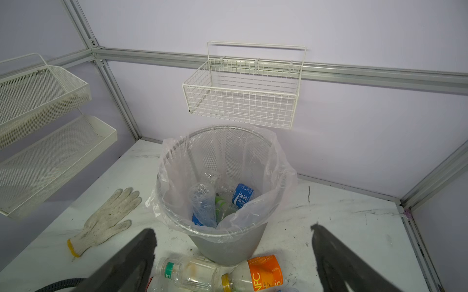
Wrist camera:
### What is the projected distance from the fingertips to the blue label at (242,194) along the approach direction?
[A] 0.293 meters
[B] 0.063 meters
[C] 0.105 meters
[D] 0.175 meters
A

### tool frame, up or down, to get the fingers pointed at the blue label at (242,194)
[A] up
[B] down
B

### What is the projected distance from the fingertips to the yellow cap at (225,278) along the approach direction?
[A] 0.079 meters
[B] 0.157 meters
B

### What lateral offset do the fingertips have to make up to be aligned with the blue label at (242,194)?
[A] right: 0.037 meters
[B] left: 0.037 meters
A

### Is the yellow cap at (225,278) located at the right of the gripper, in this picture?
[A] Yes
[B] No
B

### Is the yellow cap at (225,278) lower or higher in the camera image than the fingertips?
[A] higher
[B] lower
B

